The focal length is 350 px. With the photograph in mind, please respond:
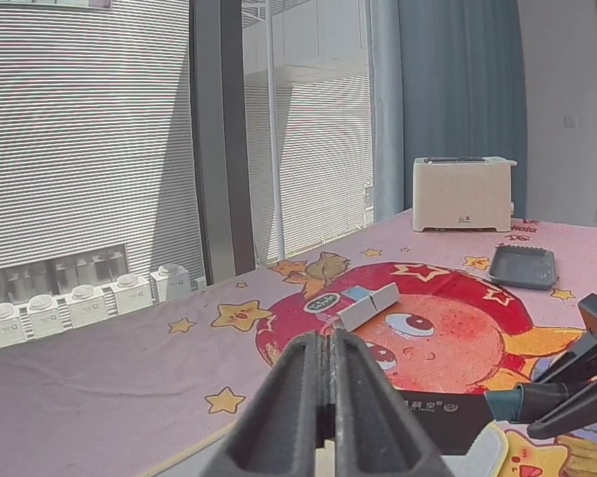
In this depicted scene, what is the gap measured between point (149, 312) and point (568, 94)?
2.989 m

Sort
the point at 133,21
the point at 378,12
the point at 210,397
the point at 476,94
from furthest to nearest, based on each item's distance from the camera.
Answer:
the point at 476,94, the point at 378,12, the point at 133,21, the point at 210,397

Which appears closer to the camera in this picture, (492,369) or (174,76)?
(492,369)

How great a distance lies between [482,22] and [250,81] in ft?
5.119

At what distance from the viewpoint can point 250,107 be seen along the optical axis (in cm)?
99.9

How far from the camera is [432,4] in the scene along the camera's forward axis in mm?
1147

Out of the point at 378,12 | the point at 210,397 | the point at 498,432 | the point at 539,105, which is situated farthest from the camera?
the point at 539,105

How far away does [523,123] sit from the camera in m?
2.331

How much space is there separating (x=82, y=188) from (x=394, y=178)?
0.962 metres

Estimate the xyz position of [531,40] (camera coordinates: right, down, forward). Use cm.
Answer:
(185.9, -147.3, 214.0)

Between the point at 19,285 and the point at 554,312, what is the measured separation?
1.059m

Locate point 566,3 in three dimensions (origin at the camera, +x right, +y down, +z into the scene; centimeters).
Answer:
(205.6, -166.8, 182.8)

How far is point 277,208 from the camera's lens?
45.52 inches

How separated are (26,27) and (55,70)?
12.6cm

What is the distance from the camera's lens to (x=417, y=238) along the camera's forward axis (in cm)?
75.6

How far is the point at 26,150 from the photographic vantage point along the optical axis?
677 mm

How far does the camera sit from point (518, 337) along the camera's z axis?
38.5 cm

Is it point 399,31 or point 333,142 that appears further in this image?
point 333,142

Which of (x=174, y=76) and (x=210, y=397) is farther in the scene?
(x=174, y=76)

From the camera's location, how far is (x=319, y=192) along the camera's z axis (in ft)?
4.172

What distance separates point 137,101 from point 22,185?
0.352 meters

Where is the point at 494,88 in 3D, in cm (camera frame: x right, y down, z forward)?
(120.5, -86.8, 182.8)

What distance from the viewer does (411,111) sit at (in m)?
1.124
